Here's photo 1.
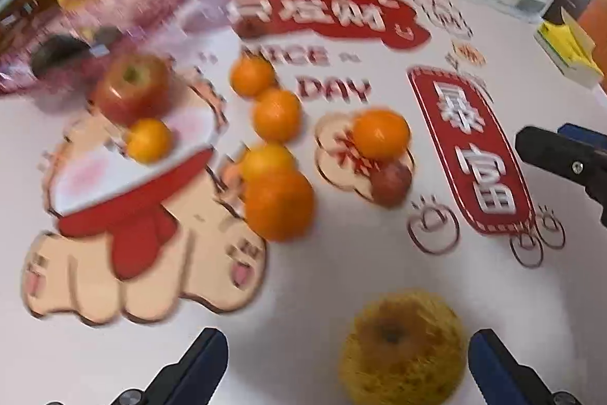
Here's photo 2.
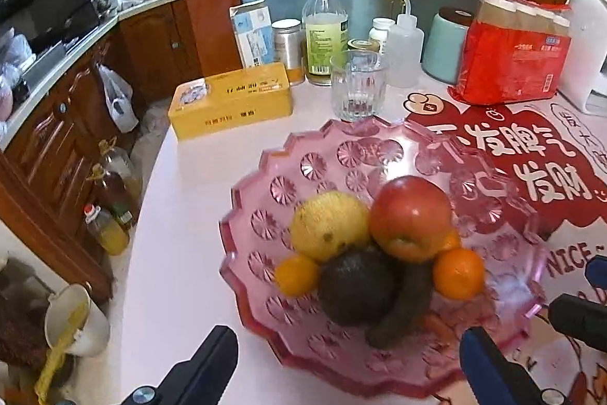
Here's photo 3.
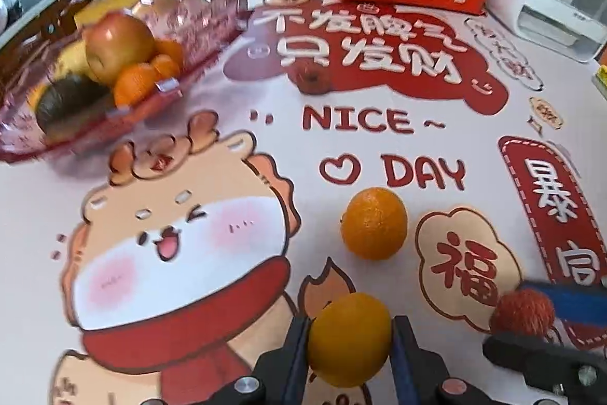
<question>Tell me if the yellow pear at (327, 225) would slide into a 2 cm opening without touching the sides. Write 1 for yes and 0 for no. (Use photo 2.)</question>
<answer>0</answer>
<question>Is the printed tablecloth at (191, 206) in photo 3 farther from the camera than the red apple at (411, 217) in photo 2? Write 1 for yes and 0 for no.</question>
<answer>0</answer>
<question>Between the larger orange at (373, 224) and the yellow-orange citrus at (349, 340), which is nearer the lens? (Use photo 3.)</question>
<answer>The yellow-orange citrus</answer>
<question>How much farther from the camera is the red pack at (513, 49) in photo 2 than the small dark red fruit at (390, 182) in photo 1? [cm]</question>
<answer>18 cm</answer>
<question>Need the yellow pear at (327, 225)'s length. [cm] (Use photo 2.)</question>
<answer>~7 cm</answer>
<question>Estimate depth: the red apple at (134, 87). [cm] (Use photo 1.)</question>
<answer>~18 cm</answer>
